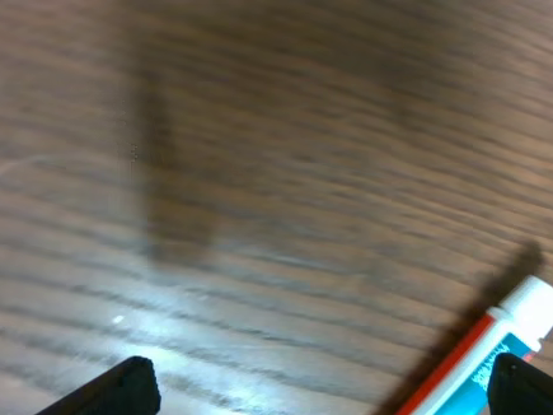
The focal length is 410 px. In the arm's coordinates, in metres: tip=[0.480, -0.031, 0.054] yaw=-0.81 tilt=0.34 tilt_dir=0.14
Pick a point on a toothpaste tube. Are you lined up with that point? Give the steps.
Toothpaste tube: pixel (439, 413)
Spot straight below the gripper: (277, 291)
Offset right in the picture ~ 0.059 m
Offset up in the picture ~ -0.045 m
Picture right, in the arm's axes = (cos(yaw), sin(yaw)) = (cos(-0.81), sin(-0.81)) = (0.689, -0.724)
Picture up, in the arm's axes = (-sin(yaw), cos(yaw)) = (0.724, 0.689)
Move = offset right * picture right + offset up * picture up = 0.059 * (0.689, -0.724) + (-0.045) * (0.724, 0.689) = (0.008, -0.074) m
Target = tip + move = (0.480, -0.031) + (0.008, -0.074) = (0.488, -0.105) m
Length of the move = sqrt(0.008**2 + (-0.074)**2) = 0.074 m
Lined up (within 0.02 m)? 0.074 >= 0.02, so no
